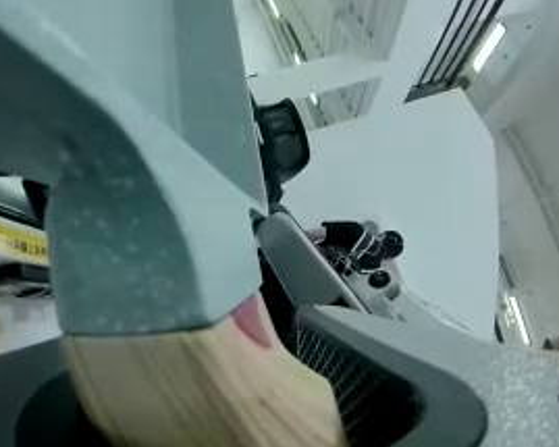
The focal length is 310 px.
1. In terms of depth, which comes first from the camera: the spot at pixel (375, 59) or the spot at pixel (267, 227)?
The spot at pixel (267, 227)
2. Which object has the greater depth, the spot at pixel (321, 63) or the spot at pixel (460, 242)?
The spot at pixel (460, 242)
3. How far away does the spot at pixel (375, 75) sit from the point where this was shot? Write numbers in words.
Two hundred sixty centimetres
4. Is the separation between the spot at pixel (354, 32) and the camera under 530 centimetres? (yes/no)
Yes
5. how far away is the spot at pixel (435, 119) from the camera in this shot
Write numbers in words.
Three hundred seventeen centimetres
